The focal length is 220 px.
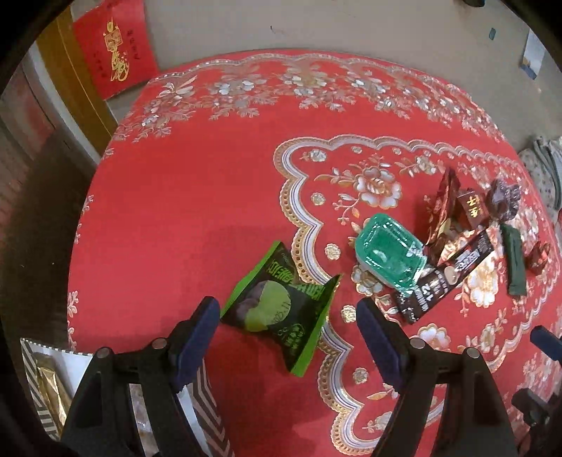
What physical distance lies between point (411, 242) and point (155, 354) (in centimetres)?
16.2

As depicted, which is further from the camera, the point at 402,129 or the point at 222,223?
the point at 402,129

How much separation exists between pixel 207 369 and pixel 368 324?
10.3 cm

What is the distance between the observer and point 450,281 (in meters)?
0.133

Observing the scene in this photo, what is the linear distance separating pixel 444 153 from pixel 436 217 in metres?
0.148

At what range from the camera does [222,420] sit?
10.2 cm

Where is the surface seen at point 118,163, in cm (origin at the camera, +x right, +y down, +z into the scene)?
(-19.1, -8.9, 17.9)

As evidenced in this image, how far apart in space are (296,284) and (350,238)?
6.5cm

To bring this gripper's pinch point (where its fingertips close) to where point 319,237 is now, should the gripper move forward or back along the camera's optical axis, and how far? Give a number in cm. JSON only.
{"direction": "forward", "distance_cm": 2.3}

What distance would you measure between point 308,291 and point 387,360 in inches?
2.12

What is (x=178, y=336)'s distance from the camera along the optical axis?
0.074 metres

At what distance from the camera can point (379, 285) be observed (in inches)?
5.55

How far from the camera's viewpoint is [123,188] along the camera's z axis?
166 mm

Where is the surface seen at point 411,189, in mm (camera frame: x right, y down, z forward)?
(119, -50, 176)

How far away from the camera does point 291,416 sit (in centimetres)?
10.6

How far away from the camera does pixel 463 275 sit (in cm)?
13.6

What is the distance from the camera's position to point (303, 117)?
0.674 feet

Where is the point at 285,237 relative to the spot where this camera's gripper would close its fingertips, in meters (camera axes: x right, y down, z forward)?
(0.000, -0.038, 0.022)

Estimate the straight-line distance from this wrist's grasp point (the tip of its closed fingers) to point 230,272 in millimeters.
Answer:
42

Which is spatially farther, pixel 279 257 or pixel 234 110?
pixel 234 110

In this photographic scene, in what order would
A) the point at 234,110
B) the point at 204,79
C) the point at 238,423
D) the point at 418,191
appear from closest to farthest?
the point at 238,423
the point at 418,191
the point at 234,110
the point at 204,79

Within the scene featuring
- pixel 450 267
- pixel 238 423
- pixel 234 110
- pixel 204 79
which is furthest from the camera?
pixel 204 79

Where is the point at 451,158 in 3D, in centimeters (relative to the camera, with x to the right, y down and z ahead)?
(21.6, -11.0, 20.5)

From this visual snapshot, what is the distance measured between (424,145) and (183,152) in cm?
27.5

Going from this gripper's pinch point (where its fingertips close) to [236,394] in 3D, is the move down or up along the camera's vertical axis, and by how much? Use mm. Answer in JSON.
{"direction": "down", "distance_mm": 63}

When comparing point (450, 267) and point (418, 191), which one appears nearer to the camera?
point (450, 267)

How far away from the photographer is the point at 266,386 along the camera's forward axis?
114 mm
